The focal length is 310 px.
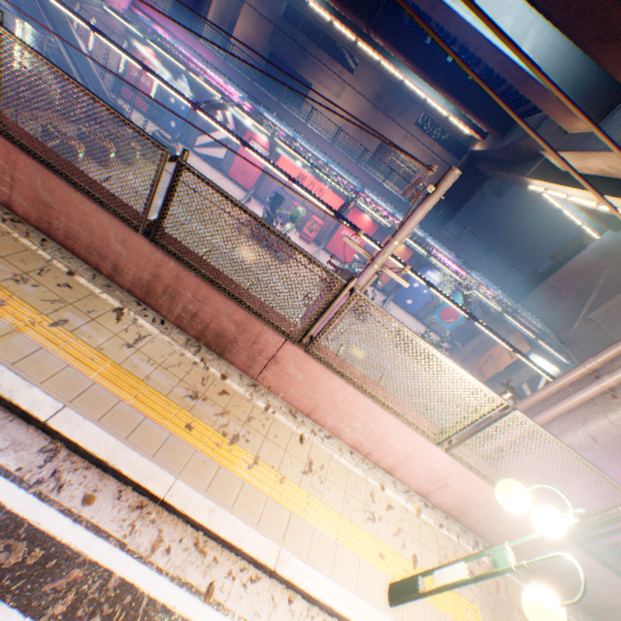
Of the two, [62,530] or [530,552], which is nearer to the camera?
[62,530]

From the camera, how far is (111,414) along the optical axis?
3.41 metres

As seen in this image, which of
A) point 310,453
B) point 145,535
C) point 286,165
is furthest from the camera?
point 286,165

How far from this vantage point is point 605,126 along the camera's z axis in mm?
10336

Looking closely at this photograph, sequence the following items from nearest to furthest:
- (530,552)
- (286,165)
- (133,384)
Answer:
(133,384) < (530,552) < (286,165)

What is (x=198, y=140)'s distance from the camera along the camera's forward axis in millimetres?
26000

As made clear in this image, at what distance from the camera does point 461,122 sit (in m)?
25.0

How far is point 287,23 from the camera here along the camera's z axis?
3784 centimetres

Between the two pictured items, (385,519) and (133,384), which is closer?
(133,384)

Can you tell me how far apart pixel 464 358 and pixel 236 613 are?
2816cm

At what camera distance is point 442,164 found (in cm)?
4025

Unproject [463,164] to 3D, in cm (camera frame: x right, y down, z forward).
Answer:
(1489, -1423, 3025)

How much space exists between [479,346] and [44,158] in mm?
29083

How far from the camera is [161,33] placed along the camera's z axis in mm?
17297

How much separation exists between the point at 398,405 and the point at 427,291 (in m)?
24.5

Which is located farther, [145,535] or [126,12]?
[126,12]

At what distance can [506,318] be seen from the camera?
16.0 m

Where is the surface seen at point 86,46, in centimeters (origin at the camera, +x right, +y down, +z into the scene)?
(-1587, -1876, 2203)

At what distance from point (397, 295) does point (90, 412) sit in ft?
87.2

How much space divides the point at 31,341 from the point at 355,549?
455cm

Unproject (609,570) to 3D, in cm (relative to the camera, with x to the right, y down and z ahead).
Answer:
(466, 404, 483)

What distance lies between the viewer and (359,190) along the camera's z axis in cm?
1625

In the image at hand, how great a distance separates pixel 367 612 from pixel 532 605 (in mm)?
1848
